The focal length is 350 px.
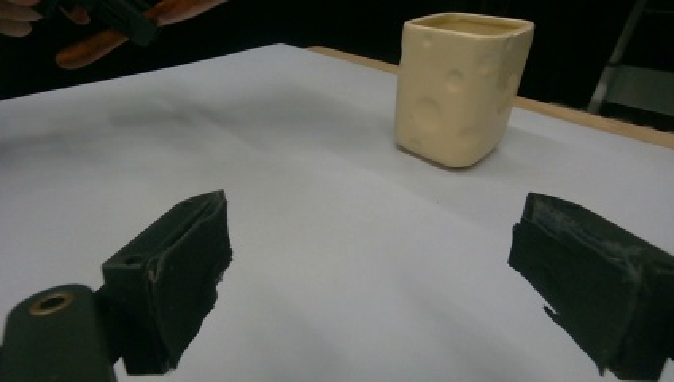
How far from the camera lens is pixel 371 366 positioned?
163 millimetres

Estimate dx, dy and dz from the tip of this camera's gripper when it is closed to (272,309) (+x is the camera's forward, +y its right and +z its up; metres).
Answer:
(0.077, -0.044, -0.057)

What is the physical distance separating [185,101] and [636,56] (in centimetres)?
162.5

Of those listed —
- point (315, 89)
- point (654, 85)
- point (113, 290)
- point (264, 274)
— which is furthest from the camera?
point (654, 85)

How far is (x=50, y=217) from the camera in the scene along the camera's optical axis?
0.841 ft

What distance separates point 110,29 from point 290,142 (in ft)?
0.60

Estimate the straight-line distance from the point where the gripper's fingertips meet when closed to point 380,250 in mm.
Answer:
118

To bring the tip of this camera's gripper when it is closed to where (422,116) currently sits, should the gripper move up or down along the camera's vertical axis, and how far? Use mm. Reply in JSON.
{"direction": "up", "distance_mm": 71}

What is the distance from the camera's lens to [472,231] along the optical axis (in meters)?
0.24

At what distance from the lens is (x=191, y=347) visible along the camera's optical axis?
6.77 inches

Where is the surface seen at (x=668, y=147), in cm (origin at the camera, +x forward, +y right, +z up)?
(33.2, 32.2, 4.3)

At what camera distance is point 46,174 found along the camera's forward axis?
30.5 cm

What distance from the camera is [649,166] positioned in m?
0.30

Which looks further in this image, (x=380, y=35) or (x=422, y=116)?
(x=380, y=35)

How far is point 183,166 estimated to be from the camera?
1.022 feet

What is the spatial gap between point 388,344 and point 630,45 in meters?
1.68

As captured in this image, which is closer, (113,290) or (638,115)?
(113,290)

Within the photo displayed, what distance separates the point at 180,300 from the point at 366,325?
13.1cm

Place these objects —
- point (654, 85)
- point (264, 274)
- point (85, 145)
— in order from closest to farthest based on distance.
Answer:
1. point (264, 274)
2. point (85, 145)
3. point (654, 85)

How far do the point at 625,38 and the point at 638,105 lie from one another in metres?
0.27

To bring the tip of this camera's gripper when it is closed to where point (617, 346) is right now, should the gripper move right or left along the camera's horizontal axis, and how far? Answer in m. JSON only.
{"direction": "right", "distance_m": 0.044}

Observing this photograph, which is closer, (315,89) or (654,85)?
(315,89)

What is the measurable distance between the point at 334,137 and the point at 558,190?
0.20 metres

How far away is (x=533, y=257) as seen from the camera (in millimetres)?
86

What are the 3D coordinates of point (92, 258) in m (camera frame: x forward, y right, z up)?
(0.222, -0.157, -0.043)

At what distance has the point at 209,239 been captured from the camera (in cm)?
8.0

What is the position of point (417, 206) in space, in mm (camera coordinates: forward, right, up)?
(262, 62, -11)
